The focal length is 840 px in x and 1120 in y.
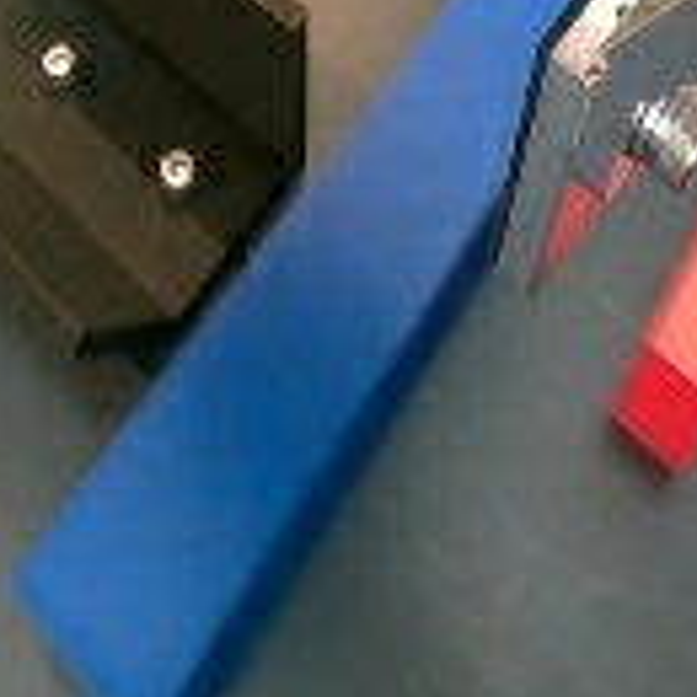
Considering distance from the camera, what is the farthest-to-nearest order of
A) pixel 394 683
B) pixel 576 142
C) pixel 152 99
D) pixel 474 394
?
pixel 152 99 → pixel 474 394 → pixel 394 683 → pixel 576 142

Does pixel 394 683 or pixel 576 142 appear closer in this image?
pixel 576 142

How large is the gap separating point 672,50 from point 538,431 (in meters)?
0.130

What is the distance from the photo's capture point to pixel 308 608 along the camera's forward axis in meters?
0.204

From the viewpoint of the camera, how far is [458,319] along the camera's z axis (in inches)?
9.19

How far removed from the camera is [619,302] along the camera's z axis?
0.238 m

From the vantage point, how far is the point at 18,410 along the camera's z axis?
0.217m

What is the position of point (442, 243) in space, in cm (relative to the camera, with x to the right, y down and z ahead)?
(2.2, -1.9, 19.9)

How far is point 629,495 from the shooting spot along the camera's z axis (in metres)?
0.219

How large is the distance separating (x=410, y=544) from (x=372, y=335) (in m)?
0.045

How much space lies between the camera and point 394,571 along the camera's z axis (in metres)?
0.209

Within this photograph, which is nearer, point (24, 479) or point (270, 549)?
point (270, 549)

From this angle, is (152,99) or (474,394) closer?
(474,394)

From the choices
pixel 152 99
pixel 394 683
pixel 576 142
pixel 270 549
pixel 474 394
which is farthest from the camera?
pixel 152 99

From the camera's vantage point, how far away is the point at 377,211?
0.659 feet

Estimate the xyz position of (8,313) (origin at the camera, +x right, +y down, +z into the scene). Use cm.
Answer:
(-9.4, -0.7, 22.7)

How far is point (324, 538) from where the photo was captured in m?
0.210

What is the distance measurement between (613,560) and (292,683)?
0.081 metres

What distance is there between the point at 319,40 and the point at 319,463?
0.424ft

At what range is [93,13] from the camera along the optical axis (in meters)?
0.258

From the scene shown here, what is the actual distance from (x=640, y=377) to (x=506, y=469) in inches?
1.45

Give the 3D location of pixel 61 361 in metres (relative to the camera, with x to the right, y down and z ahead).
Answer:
(-0.077, 0.003, 0.223)
